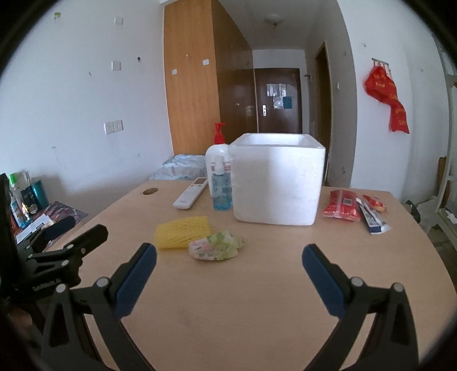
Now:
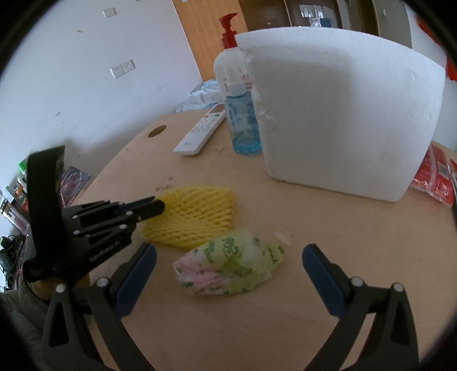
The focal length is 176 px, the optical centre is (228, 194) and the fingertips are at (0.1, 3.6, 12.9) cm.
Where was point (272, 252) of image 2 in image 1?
[238, 242]
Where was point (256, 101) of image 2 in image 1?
[232, 178]
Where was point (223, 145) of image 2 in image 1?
[205, 204]
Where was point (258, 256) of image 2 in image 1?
[232, 240]
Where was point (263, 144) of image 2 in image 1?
[233, 201]
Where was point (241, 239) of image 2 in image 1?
[223, 232]
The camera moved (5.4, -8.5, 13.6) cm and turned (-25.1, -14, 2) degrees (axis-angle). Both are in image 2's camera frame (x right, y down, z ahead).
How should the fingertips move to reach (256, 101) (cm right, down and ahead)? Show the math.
In image 1: (232, 178)
Lens distortion: too large to triangulate
Depth by eye: about 13.0 cm
Right of the camera: about 2.3 cm
Down from the camera: about -7.7 cm
Offset = (right, down, depth) - fingertips = (2.3, -7.7, 13.0) - (0.1, 3.6, 12.9) = (2.2, -11.3, 0.1) cm
Between the fingers? no
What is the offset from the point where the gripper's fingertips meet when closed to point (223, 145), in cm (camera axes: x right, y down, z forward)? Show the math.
In image 1: (205, 204)
Lens distortion: small
Corrected for the turn = (205, 204) rotated by (25.1, 14, -2) degrees = (248, 123)
Parallax in x = 248 - 223 = 25 px
Pixels from centre = 248 - 228 = 20 px
Depth = (focal length * move right - pixels from centre * move ahead) / parallax = (176 * 5.4 - 20 * 13.6) / 25 = (950.4 - 272) / 25 = 678.4 / 25 = 27.1 cm
Right of the camera: about -0.9 cm
Down from the camera: about -7.7 cm
Offset = (right, down, depth) - fingertips = (-0.9, -7.7, 27.1) - (0.1, 3.6, 12.9) = (-1.0, -11.3, 14.2) cm
Between the fingers? no
